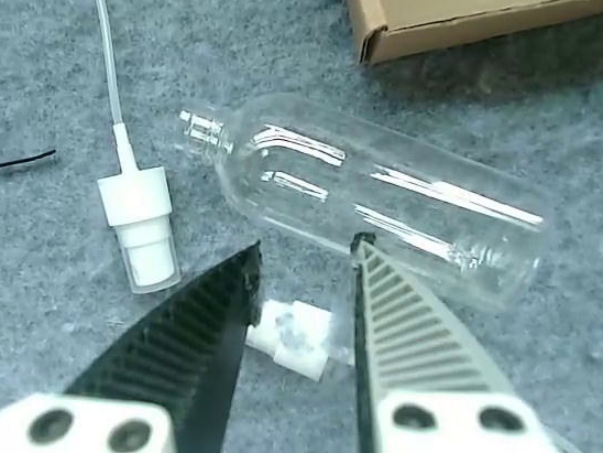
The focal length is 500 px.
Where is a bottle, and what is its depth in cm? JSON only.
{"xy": [317, 172], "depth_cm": 17.4}
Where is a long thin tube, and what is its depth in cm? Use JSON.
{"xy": [102, 22], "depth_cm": 18.0}
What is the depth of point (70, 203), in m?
0.186
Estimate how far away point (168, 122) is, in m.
0.179
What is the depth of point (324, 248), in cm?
17.6
